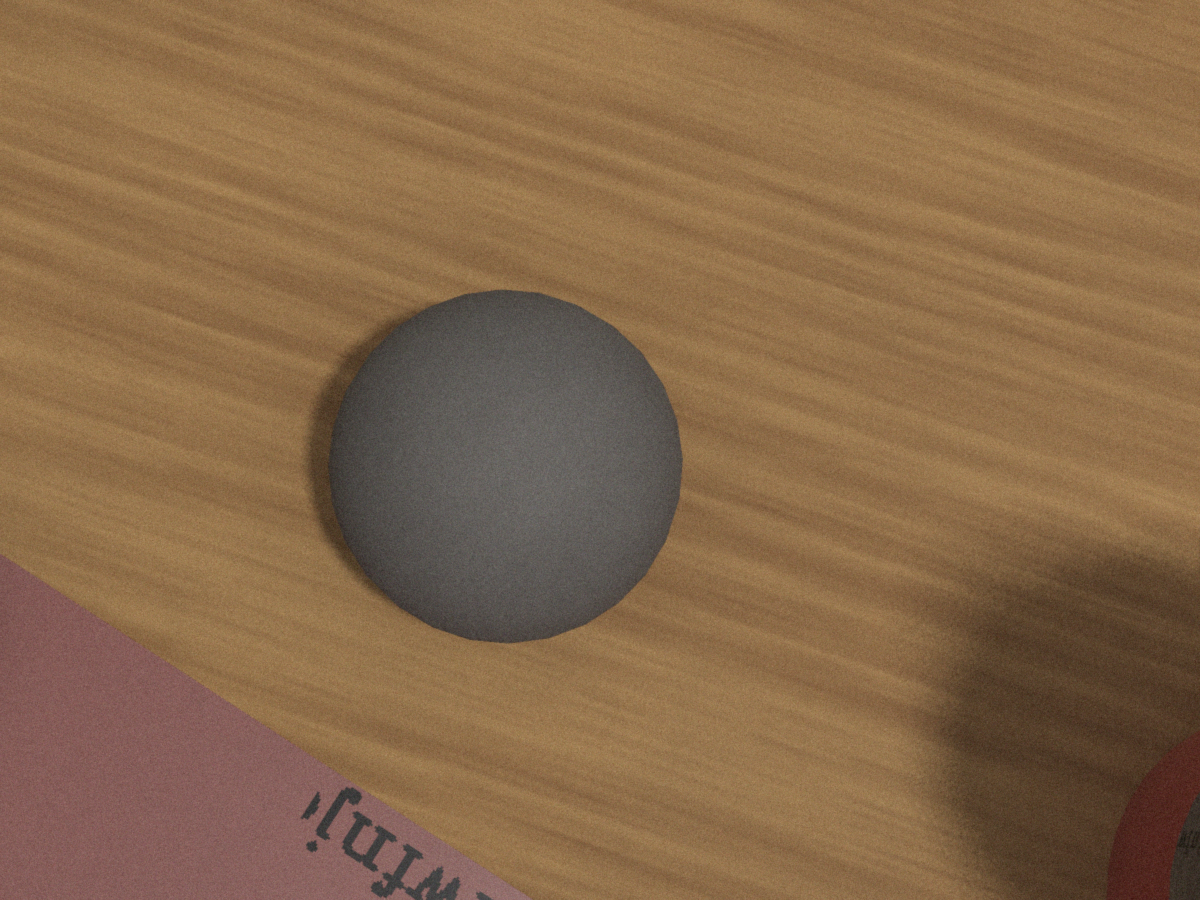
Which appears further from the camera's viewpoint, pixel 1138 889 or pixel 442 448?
pixel 1138 889

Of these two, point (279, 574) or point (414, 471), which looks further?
point (279, 574)

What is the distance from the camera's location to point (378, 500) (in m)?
0.317

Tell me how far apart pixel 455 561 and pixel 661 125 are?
0.124m

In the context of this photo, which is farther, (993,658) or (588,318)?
(993,658)

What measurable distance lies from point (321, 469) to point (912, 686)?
0.130 meters

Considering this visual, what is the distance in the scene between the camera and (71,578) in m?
0.372

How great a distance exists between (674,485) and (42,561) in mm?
136

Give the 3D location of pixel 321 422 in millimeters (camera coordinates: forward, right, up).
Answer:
(378, -58, 6)

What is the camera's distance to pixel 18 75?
0.392 meters

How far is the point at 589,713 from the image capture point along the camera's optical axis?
0.367 metres

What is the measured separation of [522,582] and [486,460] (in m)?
0.023

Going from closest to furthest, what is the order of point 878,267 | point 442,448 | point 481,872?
point 442,448
point 481,872
point 878,267

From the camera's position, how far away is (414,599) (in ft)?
1.068

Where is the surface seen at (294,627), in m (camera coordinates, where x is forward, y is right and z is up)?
(0.370, -0.063, -0.036)

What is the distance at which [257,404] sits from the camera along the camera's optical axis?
0.379 metres

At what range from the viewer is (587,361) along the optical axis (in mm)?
320

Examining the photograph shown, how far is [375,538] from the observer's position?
1.053 ft

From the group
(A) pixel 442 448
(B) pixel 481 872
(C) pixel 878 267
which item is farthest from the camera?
(C) pixel 878 267

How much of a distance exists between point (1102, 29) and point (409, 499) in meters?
0.193

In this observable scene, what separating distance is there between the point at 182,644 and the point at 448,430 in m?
0.094

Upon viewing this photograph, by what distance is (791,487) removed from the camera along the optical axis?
0.376 meters

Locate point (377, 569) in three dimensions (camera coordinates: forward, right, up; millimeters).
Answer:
(326, -40, -22)
